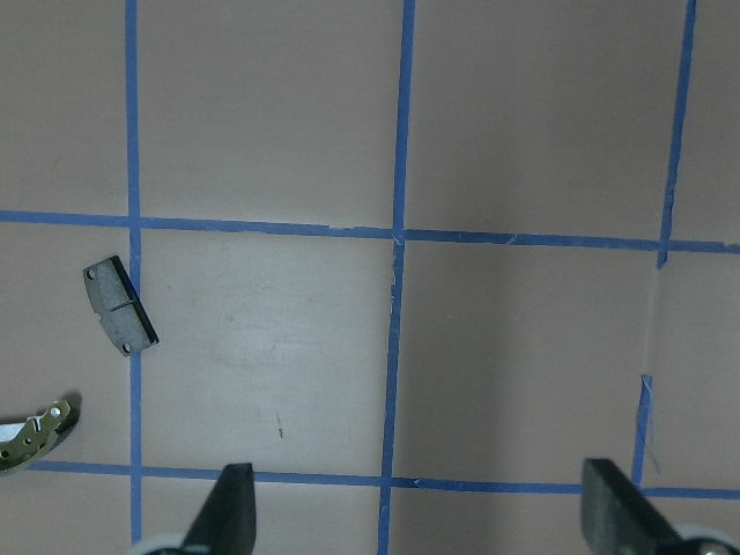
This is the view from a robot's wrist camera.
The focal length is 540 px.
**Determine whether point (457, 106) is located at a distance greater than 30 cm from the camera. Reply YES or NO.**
YES.

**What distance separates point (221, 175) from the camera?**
That's 48.2 cm.

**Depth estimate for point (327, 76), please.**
47.1 cm, roughly.

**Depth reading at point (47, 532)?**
It's 52.6 cm away.

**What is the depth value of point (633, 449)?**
Looks like 51.5 cm.

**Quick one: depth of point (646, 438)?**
Depth: 51.3 cm.

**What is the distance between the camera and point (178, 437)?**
It's 51.4 cm away.

